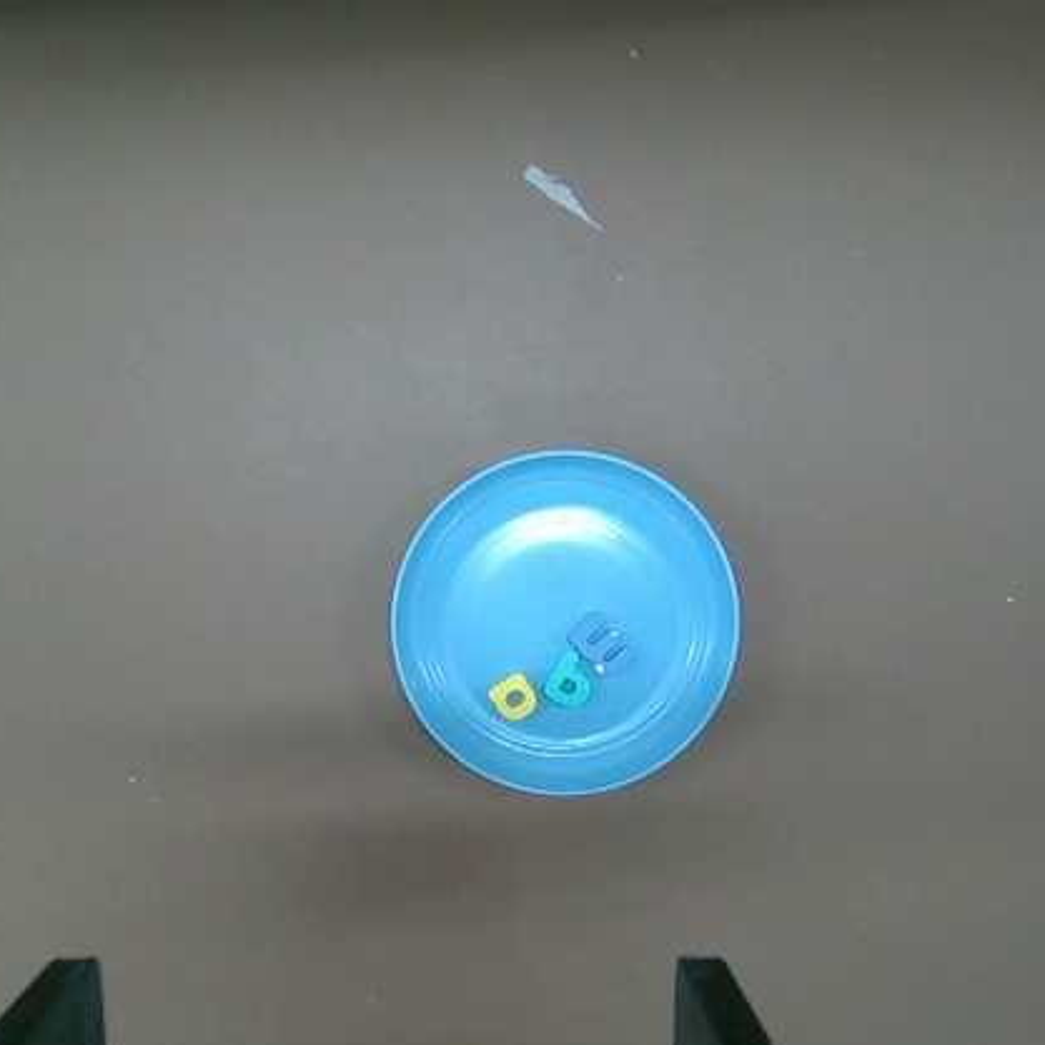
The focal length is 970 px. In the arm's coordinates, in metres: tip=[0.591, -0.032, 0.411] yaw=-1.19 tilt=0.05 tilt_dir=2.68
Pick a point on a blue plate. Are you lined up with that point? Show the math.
Blue plate: pixel (565, 612)
Going straight down, the gripper lands at: (462, 633)
Offset right in the picture ~ 0.060 m
Offset up in the picture ~ 0.010 m
Picture right, in the arm's axes = (cos(yaw), sin(yaw)) = (cos(-1.19), sin(-1.19)) = (0.372, -0.928)
Picture up, in the arm's axes = (-sin(yaw), cos(yaw)) = (0.928, 0.372)
Move = offset right * picture right + offset up * picture up = 0.060 * (0.372, -0.928) + 0.010 * (0.928, 0.372) = (0.032, -0.052) m
New position = tip + move = (0.591, -0.032) + (0.032, -0.052) = (0.623, -0.084) m
Length of the move = sqrt(0.032**2 + (-0.052)**2) = 0.061 m
Lined up (within 0.02 m)? 0.061 >= 0.02, so no
